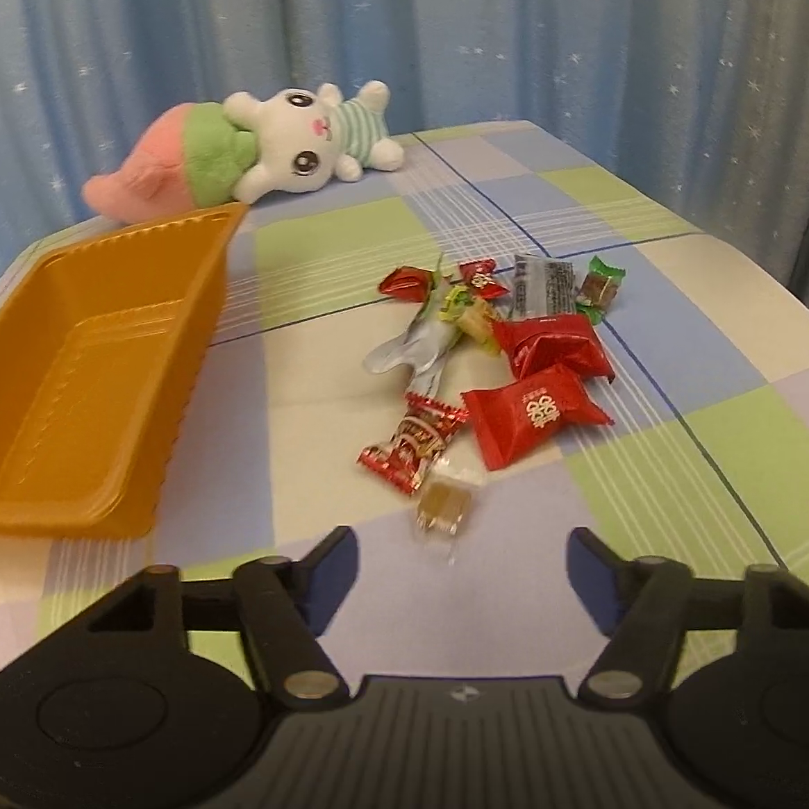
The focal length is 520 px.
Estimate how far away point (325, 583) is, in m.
0.105
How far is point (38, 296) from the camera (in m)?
0.311
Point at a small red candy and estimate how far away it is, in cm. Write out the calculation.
Position in the image: (513, 417)
Opposite edges: (475, 433), (587, 395)
Size in pixels = sqrt((587 - 475)**2 + (433 - 395)**2) = 118 px
Actual size ~ 6.0 cm
Distance = focal length * actual size / size in pixels = 520 * 6.0 / 118 = 26.4 cm
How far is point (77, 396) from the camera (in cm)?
29.8
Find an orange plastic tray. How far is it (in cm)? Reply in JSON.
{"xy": [51, 432], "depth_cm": 27.6}
